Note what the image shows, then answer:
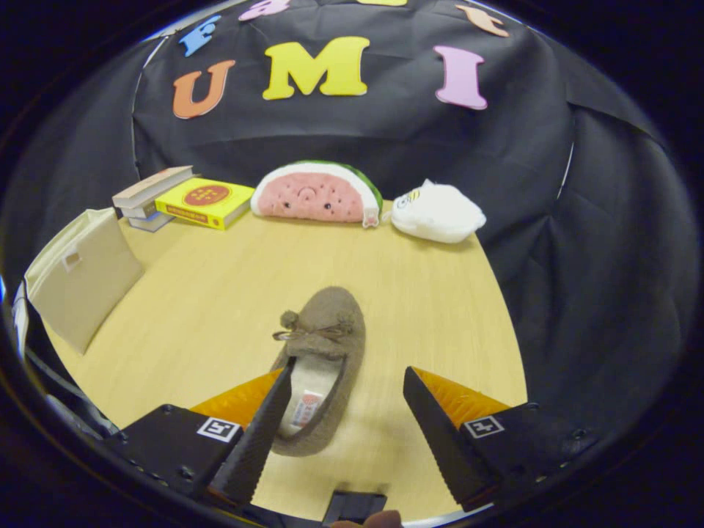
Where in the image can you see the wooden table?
(229,293)

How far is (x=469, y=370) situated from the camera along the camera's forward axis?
0.25 metres

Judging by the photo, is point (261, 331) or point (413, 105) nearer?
point (261, 331)

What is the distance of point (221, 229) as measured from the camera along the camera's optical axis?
1.652 ft

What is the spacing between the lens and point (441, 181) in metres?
0.70

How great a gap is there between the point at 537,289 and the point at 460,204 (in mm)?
500

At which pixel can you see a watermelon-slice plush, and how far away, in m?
(317, 193), 0.488 m

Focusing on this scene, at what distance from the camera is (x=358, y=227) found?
1.743ft

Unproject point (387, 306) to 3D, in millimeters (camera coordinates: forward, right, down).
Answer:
(342, 53, 73)

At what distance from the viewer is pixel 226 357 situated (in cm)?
25.0

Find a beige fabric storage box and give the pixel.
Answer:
(86, 274)

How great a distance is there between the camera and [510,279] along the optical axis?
2.532ft

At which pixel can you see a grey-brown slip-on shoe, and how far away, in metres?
(325,345), 0.216 metres

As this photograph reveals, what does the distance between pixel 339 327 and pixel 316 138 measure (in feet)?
2.32

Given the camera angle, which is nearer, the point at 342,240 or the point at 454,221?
the point at 454,221

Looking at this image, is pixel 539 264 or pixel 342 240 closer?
pixel 342 240

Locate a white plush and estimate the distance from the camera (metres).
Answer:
[435,213], 0.443 metres

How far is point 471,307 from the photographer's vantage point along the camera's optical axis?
0.34 metres

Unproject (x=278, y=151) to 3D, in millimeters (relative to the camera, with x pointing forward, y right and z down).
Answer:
(715, -259, -456)

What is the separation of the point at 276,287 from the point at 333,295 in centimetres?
12.3

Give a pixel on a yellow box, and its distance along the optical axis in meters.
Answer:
[204, 202], 0.519 meters

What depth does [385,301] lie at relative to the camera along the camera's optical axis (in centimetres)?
35.1

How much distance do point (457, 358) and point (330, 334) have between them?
6.99 inches
